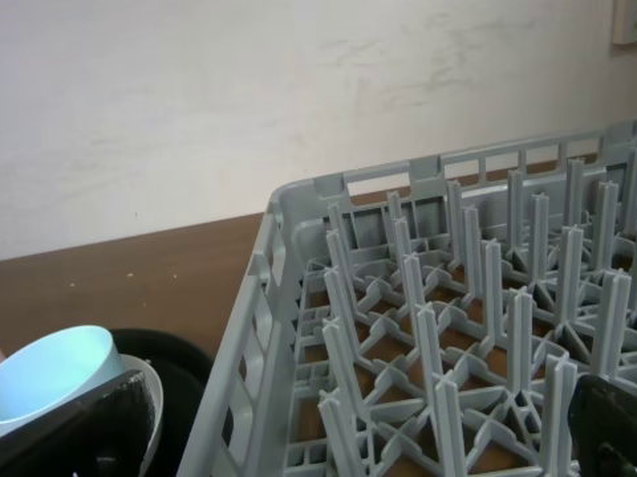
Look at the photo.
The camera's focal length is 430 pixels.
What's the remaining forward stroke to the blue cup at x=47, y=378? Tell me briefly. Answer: About 14.4 cm, forward only.
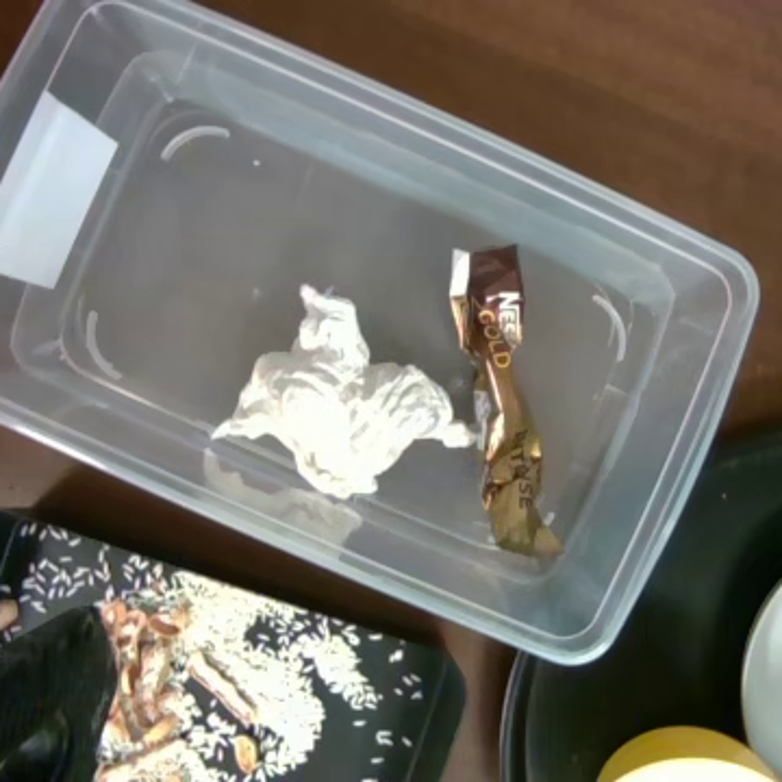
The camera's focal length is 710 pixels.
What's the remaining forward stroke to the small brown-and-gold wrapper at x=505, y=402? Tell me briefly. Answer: About 24.8 cm, forward only.
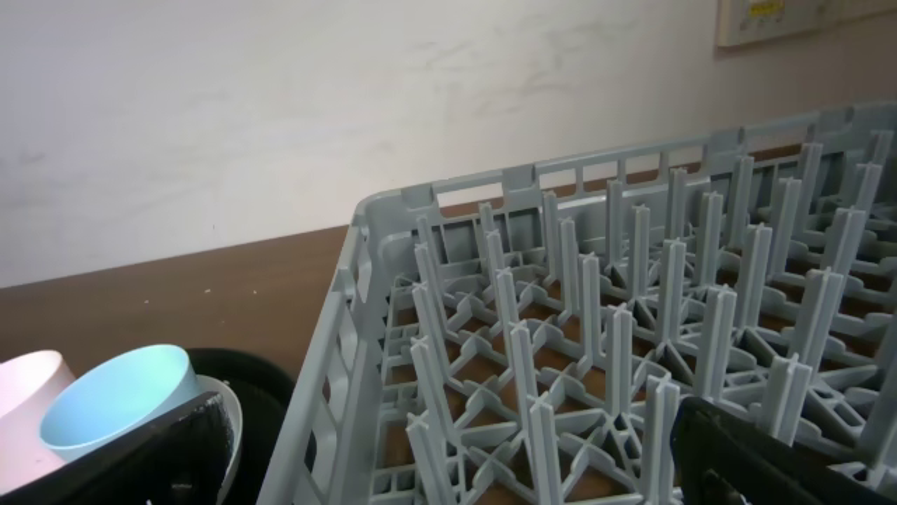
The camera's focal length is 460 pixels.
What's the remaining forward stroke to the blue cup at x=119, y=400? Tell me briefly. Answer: About 14.4 cm, forward only.
